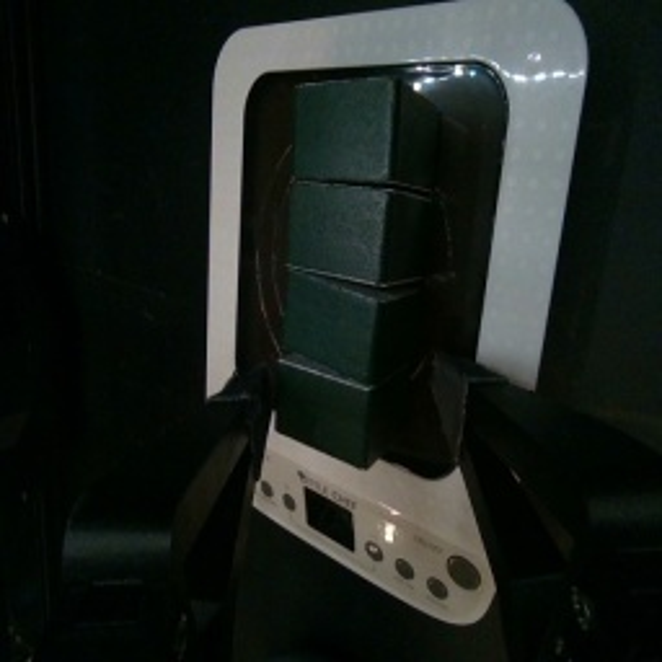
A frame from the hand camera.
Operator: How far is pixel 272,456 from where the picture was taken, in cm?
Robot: 20.2 cm
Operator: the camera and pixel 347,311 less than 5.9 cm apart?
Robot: no
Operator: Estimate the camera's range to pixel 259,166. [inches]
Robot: 7.4 in
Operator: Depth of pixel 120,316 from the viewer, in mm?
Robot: 308 mm
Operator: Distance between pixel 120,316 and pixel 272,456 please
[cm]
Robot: 17.8 cm
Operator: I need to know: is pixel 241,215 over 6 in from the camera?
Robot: yes
